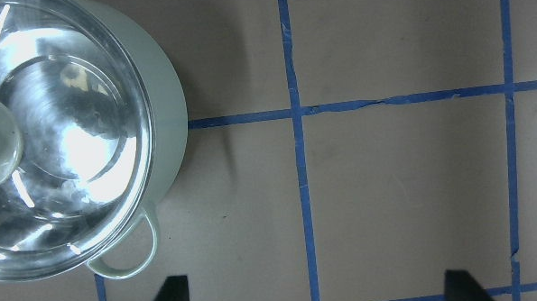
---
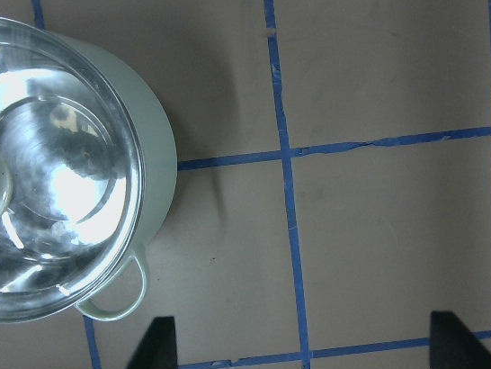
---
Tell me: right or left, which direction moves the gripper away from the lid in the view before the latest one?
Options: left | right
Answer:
right
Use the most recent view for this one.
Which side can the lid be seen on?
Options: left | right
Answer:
left
